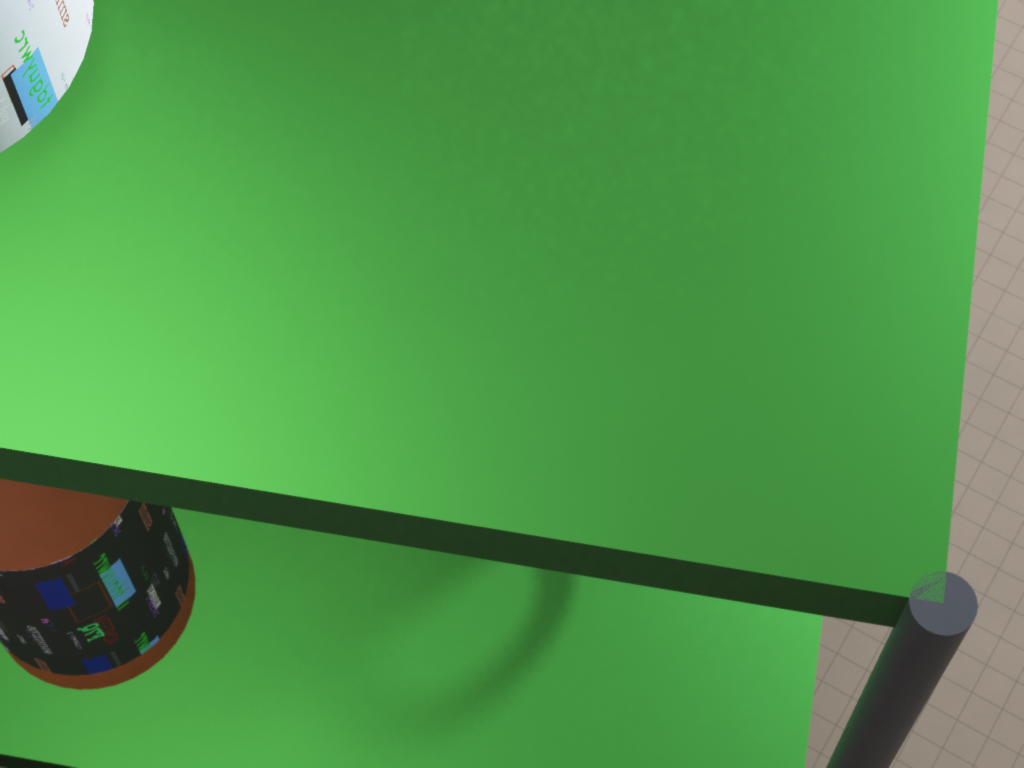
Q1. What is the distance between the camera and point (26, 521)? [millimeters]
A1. 547 millimeters.

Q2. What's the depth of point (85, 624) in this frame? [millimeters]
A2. 612 millimeters.

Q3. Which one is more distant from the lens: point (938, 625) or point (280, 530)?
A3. Point (280, 530).

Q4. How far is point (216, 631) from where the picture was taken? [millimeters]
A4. 671 millimeters.

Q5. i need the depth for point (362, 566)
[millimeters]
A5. 681 millimeters.

